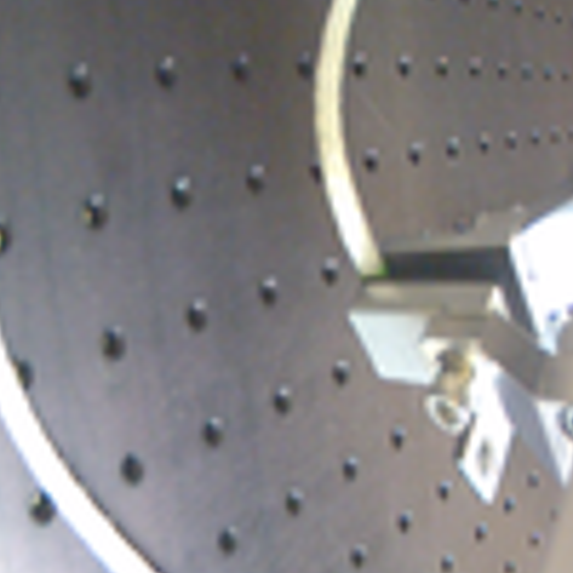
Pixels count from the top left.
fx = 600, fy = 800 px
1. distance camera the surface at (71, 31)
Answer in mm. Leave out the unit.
133
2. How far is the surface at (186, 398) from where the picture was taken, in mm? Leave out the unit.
151
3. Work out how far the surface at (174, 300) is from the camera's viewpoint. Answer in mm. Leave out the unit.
150
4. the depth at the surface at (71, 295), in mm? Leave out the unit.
132
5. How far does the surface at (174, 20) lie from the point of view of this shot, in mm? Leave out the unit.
151
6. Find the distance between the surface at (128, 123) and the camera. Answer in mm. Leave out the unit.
143
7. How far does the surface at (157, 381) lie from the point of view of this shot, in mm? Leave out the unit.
146
